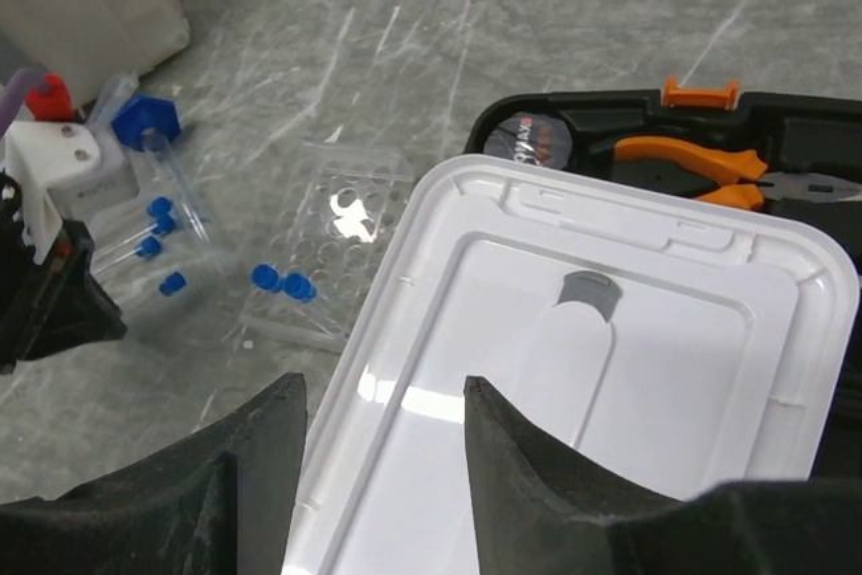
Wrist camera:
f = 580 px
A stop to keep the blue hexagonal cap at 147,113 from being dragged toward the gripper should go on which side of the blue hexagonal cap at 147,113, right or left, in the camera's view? right
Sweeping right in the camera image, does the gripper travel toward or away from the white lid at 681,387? toward
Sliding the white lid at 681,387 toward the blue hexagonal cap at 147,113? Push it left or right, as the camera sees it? left
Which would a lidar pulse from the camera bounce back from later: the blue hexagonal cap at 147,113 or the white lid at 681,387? the blue hexagonal cap
